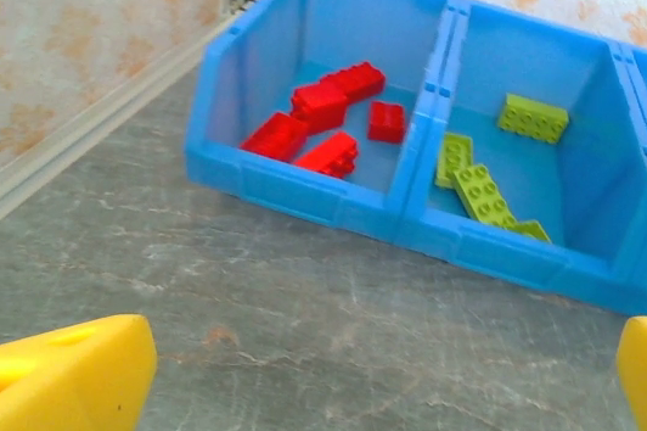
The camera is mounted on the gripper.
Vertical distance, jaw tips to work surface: 199 millimeters
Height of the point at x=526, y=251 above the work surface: 54 millimeters
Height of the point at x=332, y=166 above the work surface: 30 millimeters
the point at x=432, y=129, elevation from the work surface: 107 millimeters
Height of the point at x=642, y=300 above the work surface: 43 millimeters
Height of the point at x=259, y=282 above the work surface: 0 millimeters
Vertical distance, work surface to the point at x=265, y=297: 0 millimeters
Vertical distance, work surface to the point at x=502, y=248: 51 millimeters
